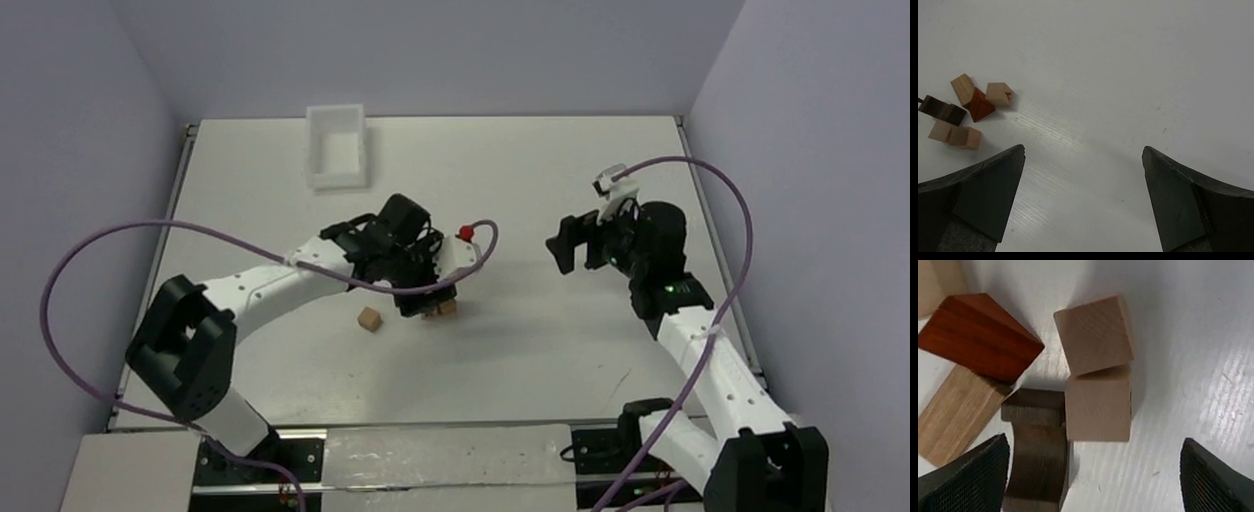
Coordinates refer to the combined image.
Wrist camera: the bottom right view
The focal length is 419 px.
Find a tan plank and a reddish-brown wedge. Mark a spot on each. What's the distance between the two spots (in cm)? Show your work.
Tan plank: pixel (954, 415), depth ≈ 21.8 cm
Reddish-brown wedge: pixel (979, 337), depth ≈ 19.5 cm
Gap across the image ≈ 4.2 cm
Depth gap = 21.8 - 19.5 = 2.3 cm
Distance = √(gap across the image² + depth gap²) = √(4.2² + 2.3²) = 4.8 cm
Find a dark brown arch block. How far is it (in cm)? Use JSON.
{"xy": [1037, 451], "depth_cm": 22.3}
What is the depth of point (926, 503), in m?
0.088
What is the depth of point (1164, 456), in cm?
22.8
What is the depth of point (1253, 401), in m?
0.215
